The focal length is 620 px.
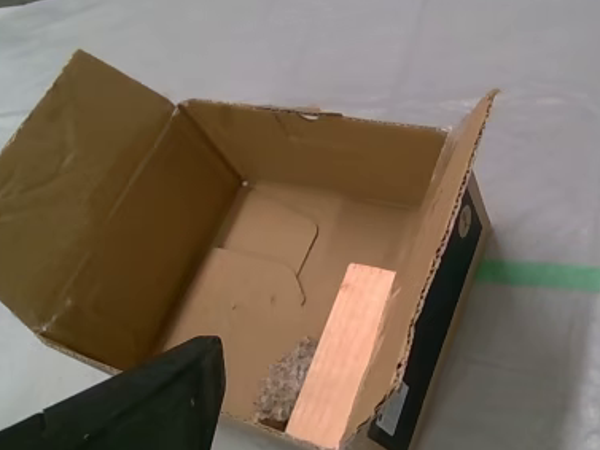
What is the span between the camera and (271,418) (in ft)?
1.343

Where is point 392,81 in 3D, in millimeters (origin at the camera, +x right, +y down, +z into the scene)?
(86, -132, 569)

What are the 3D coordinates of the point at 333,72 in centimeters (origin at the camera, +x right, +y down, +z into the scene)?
(3.4, -14.7, 60.6)

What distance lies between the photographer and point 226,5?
73.5 cm

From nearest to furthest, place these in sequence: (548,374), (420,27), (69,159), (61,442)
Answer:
1. (61,442)
2. (548,374)
3. (69,159)
4. (420,27)

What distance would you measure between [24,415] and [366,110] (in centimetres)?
38.6

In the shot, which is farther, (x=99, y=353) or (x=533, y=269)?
(x=99, y=353)

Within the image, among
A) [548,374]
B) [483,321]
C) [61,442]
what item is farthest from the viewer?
[483,321]

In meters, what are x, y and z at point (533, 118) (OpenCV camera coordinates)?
(0.190, -0.087, 0.484)

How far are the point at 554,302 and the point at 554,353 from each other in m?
0.037

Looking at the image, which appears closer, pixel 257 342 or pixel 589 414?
pixel 589 414

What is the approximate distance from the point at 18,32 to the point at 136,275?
1.819ft

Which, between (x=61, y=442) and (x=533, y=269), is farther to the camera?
(x=533, y=269)

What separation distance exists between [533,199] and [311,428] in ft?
0.762

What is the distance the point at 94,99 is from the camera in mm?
448

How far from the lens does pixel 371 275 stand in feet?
1.348

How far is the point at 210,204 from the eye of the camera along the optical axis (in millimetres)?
539

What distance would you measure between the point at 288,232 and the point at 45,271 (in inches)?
7.07

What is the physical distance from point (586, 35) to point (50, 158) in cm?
43.1

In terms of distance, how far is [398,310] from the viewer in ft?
0.921

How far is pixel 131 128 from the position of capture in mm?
468

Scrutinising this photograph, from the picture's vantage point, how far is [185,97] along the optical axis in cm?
67.5

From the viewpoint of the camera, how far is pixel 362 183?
48.0 centimetres
